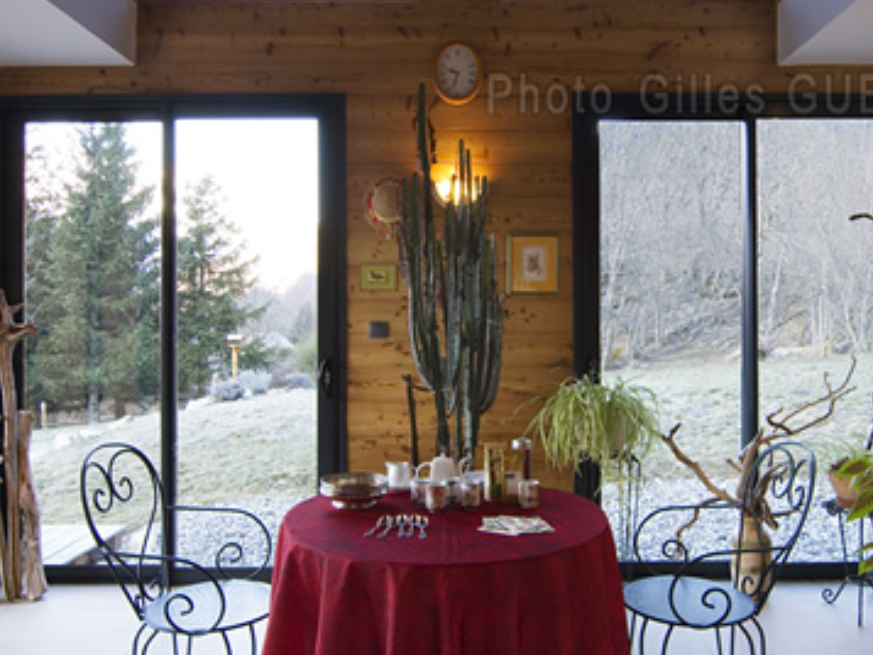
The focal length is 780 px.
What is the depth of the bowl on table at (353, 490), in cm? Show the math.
Edges: (319, 490), (386, 490)
True size ~ 22.1 cm
Size in the image = 386 - 319 = 67 px
Depth = focal length * true size / size in the image = 780 * 22.1 / 67 = 257.3 cm
